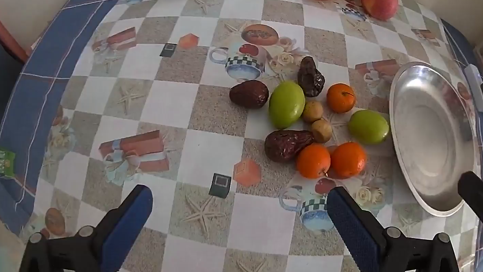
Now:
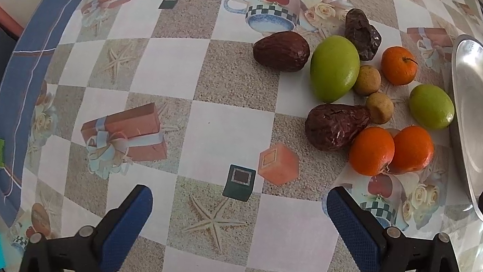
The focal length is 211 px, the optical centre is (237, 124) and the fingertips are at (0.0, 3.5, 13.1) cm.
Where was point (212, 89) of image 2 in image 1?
[200, 121]
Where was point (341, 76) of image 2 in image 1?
[288, 111]
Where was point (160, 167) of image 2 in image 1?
[164, 176]
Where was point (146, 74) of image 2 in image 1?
[152, 108]
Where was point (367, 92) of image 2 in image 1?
[311, 120]
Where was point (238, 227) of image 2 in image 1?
[220, 217]
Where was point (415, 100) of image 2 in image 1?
[352, 123]
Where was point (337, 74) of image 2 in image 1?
[285, 110]
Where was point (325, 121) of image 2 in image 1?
[275, 141]
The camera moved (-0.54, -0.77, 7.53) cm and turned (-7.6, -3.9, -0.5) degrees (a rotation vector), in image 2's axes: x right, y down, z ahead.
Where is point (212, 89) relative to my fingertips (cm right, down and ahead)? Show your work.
Match in image 1: (200, 121)
Lens distortion: small
With the camera's turn undone = (200, 121) rotated by (7.6, 3.9, 0.5) degrees = (215, 93)
Shift in y = 93 - 89 = 4 px, too small to triangulate
Estimated depth ~ 17.3 cm
Right of the camera = (x - centre x) * depth / focal length = (212 - 237) * 17.3 / 211 = -2.0 cm
Down from the camera = (y - centre y) * depth / focal length = (89 - 124) * 17.3 / 211 = -2.9 cm
Offset = (right, down, depth) - fingertips = (-2.0, -2.9, 17.3) - (0.0, 3.5, 13.1) = (-2.0, -6.4, 4.2) cm
Between the fingers? no
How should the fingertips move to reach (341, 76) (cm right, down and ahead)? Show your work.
Match in image 1: (288, 111)
Lens distortion: too large to triangulate
Estimated depth ~ 13.7 cm
Right of the camera ~ 7.6 cm
Down from the camera ~ -3.5 cm
Offset = (right, down, depth) - fingertips = (7.6, -3.5, 13.7) - (0.0, 3.5, 13.1) = (7.6, -7.0, 0.6) cm
Between the fingers? no
